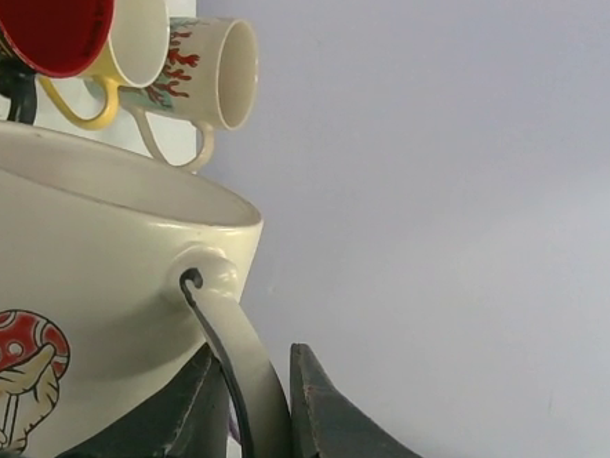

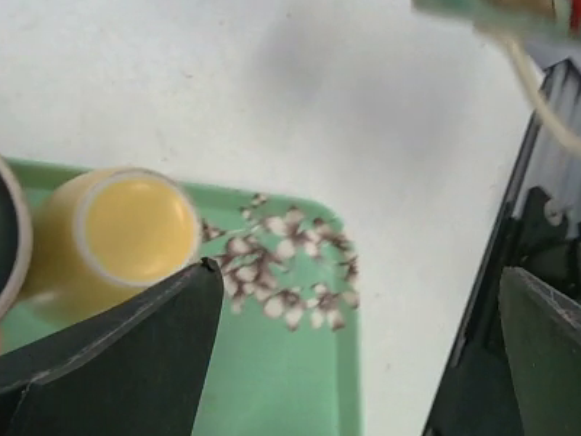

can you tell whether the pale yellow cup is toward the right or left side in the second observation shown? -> left
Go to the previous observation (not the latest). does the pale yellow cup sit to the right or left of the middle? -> left
